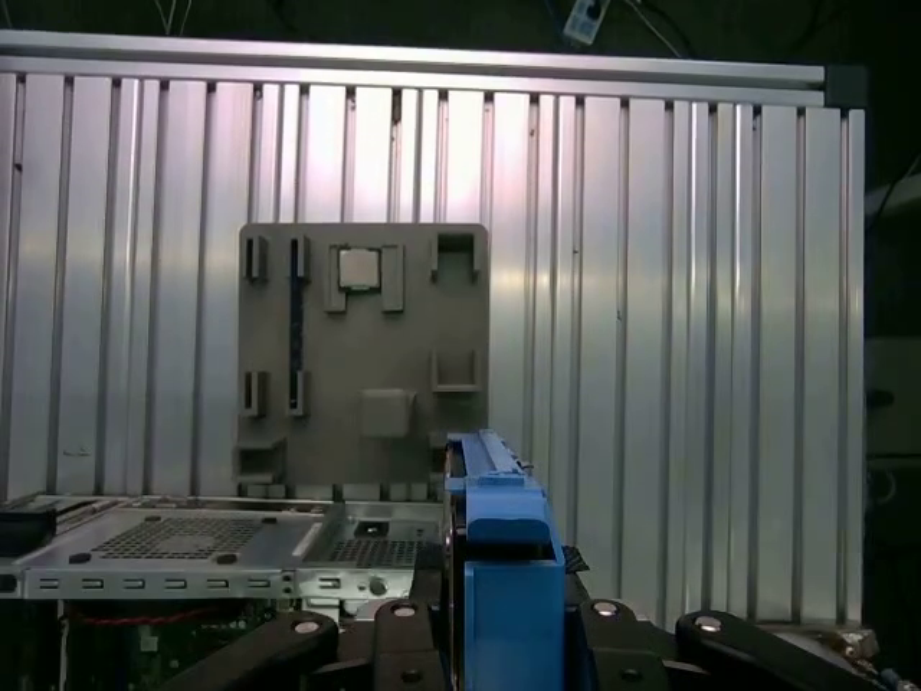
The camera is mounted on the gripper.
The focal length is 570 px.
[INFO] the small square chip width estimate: 3.3 cm
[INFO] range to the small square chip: 47.1 cm
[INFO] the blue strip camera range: 11.8 cm
